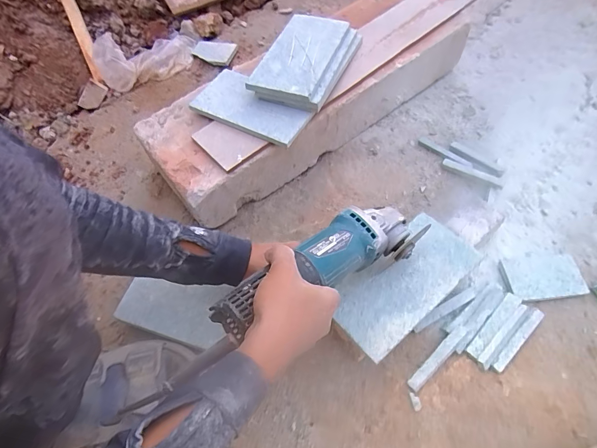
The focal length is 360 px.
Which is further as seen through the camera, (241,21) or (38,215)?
(241,21)

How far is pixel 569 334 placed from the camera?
46.7cm

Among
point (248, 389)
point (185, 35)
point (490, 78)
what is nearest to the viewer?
point (248, 389)

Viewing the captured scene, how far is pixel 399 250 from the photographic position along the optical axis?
429 mm

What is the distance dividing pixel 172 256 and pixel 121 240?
0.055 m

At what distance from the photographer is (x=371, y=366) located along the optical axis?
457 millimetres

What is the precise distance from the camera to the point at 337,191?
0.606 metres

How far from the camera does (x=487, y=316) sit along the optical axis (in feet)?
1.522

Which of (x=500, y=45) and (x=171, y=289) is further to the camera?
(x=500, y=45)

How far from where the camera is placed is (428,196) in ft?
1.920

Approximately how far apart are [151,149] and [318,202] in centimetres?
27.6

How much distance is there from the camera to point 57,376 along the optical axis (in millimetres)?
223

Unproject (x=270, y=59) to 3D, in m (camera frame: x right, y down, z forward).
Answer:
(-0.044, -0.256, 0.555)

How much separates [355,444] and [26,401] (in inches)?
13.04

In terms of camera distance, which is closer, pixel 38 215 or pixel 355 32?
pixel 38 215

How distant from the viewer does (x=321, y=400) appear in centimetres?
43.5

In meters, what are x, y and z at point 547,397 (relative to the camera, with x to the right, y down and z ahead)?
(0.296, 0.206, 0.430)

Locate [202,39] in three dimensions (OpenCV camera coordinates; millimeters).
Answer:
(-230, -441, 852)

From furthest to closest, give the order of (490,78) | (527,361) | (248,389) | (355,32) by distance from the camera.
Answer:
(490,78)
(355,32)
(527,361)
(248,389)

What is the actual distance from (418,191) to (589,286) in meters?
0.261

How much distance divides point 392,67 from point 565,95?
370mm

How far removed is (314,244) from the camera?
375mm

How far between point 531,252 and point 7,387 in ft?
1.948
